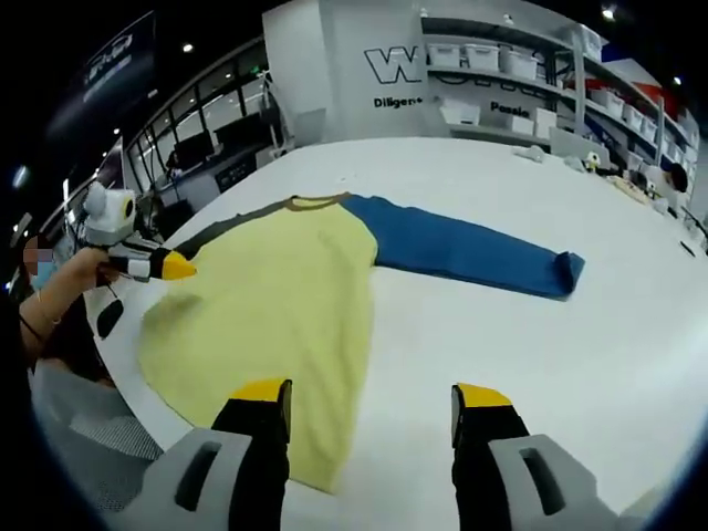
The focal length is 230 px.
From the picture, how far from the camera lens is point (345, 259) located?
0.27 meters

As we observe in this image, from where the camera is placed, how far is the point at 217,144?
9.249 feet

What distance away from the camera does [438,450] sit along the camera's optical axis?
0.403ft

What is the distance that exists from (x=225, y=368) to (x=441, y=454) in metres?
0.20

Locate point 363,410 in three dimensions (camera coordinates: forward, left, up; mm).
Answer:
(154, 2, -100)

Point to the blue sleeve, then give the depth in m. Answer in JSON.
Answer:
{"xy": [470, 252], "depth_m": 0.267}

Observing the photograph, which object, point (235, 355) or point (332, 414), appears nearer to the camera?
point (332, 414)

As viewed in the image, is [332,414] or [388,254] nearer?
[332,414]

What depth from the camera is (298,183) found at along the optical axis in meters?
0.56

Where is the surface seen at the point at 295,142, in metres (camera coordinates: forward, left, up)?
(2.076, 0.739, 1.415)

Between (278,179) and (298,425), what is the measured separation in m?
0.67

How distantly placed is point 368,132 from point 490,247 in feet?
8.53

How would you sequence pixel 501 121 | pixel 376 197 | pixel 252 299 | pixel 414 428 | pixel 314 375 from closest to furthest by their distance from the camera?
pixel 414 428 < pixel 314 375 < pixel 252 299 < pixel 376 197 < pixel 501 121

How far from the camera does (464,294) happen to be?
0.736ft

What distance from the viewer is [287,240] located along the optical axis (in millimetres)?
338

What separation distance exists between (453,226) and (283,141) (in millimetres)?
2579

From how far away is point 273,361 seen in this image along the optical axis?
0.630ft

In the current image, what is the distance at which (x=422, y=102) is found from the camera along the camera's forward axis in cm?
195.2

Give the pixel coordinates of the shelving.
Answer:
[528,84]
